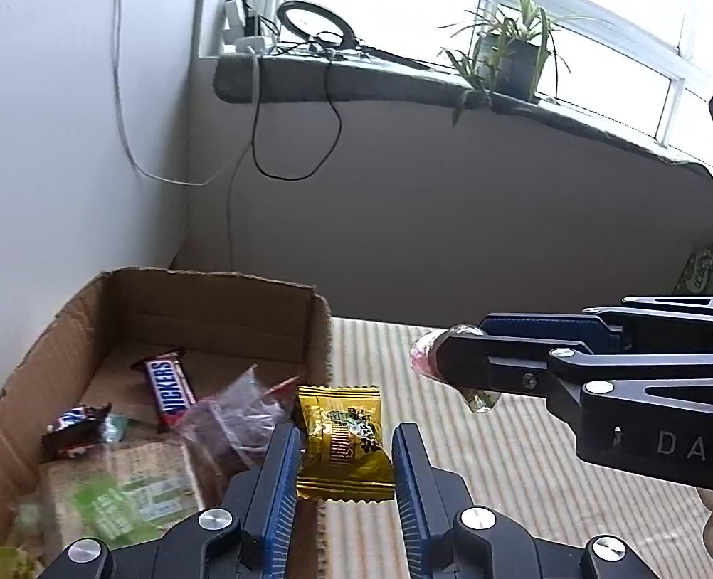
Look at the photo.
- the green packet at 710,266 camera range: 77.6 cm
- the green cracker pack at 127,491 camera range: 16.7 cm
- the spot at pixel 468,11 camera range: 120.4 cm
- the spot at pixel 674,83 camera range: 129.0 cm
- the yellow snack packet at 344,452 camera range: 11.8 cm
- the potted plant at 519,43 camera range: 61.8 cm
